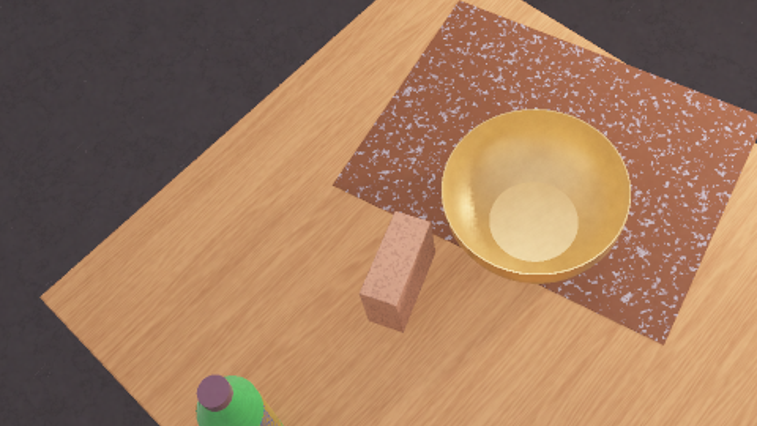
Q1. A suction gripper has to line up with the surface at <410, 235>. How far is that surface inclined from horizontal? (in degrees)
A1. 0 degrees.

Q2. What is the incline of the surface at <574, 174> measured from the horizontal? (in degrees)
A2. 40 degrees.

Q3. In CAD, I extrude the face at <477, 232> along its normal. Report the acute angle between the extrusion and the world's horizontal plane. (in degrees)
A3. 52 degrees.

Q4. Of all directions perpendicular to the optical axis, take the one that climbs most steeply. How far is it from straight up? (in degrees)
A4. 62 degrees.

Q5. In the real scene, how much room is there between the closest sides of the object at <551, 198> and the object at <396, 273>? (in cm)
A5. 1.7 cm.

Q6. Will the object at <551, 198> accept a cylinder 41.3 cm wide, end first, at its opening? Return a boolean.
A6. False

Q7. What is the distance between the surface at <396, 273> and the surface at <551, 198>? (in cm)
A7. 22.5 cm.

